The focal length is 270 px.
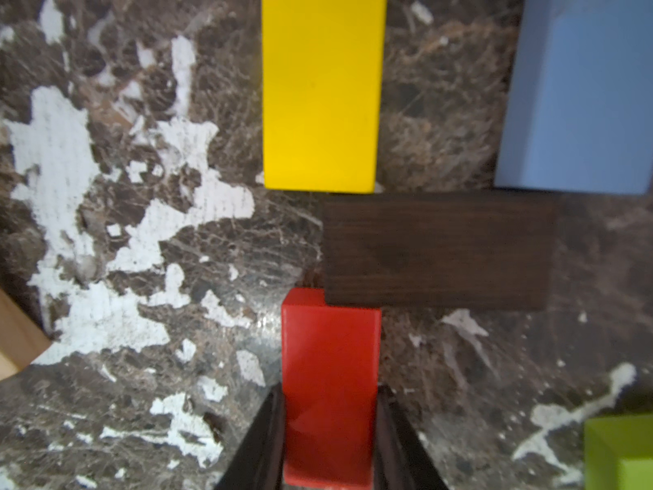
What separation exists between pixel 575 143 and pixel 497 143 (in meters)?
0.019

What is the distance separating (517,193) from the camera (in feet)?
0.225

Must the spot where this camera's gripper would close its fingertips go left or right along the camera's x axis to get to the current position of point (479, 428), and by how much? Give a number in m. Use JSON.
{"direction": "right", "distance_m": 0.053}

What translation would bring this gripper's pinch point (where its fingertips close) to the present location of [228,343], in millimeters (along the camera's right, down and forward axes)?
(-38, -17, 8)

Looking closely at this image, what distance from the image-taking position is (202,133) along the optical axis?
0.090m

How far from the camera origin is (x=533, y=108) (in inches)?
2.52

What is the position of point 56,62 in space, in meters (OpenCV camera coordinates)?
(-0.090, -0.057, 0.092)

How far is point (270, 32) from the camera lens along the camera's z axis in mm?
68

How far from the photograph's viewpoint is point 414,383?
3.79 inches

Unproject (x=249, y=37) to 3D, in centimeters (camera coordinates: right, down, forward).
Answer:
(-2.3, -5.8, 8.3)

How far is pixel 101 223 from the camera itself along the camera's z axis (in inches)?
3.97

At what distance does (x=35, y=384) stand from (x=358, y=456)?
14.1 cm

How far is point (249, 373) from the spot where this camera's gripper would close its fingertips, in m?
0.032

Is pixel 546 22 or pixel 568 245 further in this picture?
pixel 568 245

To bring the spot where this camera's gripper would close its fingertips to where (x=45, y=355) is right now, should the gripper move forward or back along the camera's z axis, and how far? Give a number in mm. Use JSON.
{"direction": "forward", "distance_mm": 21}

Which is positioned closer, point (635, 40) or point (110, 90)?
point (635, 40)

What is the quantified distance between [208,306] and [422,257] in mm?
77

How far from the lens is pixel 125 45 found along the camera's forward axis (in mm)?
88

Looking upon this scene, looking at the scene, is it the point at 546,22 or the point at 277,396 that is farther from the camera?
the point at 277,396

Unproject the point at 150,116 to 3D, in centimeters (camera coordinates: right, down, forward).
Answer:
(-5.8, -4.0, 9.1)

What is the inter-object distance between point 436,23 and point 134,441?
0.599 feet

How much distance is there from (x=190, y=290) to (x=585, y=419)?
0.468ft

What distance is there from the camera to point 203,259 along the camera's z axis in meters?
0.098

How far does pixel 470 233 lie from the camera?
7.1cm

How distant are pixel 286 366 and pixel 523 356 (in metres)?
0.077
